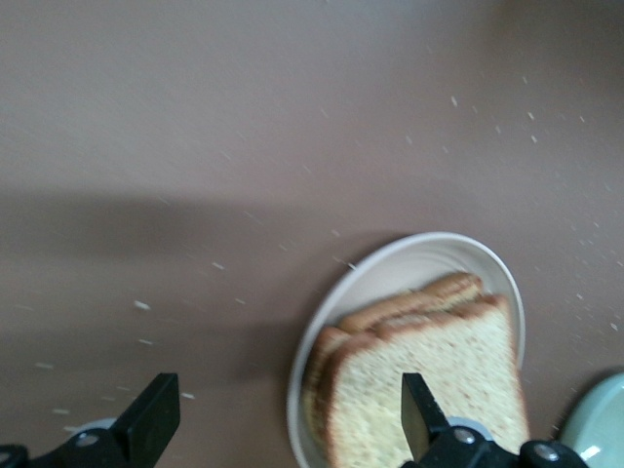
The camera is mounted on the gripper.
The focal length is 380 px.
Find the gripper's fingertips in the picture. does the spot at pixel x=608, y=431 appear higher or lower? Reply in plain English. The spot at pixel x=608, y=431 is lower in the picture.
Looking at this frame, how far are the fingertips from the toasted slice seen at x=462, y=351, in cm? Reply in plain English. The straight-line distance between the gripper tips and the toasted slice seen at x=462, y=351 is 13.6 centimeters.
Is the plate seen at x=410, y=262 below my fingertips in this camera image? No.
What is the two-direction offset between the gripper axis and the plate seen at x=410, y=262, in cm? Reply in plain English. Aligning the claw with the plate seen at x=410, y=262 in the gripper's own frame takes 7.6 centimeters right and 3.7 centimeters up.
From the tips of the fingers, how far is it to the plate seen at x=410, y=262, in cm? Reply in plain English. The separation between the fingertips and the plate seen at x=410, y=262 measures 13.0 centimeters.
